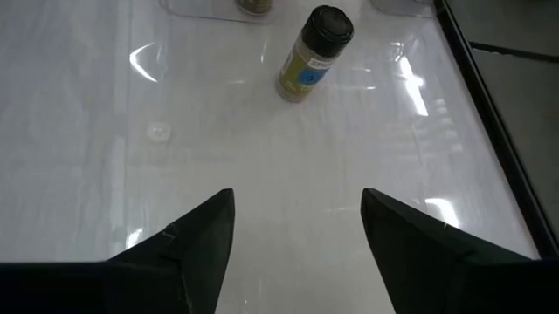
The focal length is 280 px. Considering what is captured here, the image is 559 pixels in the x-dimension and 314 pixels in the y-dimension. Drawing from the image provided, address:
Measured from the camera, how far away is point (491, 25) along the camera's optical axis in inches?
86.57

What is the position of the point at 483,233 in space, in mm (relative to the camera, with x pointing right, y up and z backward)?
(270, -100, -371)

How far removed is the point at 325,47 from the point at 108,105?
215 mm

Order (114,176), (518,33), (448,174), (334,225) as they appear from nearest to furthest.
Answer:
(114,176) → (334,225) → (448,174) → (518,33)

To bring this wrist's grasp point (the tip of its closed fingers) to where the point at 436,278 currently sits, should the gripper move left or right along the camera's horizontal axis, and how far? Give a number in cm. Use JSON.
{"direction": "right", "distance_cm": 2.6}

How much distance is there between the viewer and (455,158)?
1.323ft

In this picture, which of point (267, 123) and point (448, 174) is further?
point (448, 174)

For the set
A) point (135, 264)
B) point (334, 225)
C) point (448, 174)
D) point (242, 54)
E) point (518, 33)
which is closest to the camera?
point (135, 264)

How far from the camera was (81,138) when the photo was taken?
257 millimetres

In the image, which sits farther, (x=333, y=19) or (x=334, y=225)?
(x=334, y=225)

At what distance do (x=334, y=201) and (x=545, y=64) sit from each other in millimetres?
2979

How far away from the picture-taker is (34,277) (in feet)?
0.114

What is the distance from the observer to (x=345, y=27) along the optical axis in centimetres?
26.1

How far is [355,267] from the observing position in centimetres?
29.8

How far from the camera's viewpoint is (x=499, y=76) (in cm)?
200.1

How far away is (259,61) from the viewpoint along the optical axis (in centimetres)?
35.1

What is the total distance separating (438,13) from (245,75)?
16.35 inches

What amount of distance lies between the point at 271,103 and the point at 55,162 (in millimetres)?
217

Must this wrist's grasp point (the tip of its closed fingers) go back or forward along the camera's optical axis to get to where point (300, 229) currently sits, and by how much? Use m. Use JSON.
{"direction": "forward", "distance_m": 0.184}

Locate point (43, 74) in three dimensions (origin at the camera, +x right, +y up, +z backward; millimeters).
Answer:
(-221, 78, -265)

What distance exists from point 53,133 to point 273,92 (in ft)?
0.729

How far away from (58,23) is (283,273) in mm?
338

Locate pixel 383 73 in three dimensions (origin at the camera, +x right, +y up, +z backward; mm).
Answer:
(153, 123, -416)

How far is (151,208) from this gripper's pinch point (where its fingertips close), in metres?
0.194

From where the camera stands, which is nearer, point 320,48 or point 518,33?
point 320,48

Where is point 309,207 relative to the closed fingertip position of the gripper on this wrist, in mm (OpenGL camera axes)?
(23, -35, -196)

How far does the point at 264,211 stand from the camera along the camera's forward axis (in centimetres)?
28.8
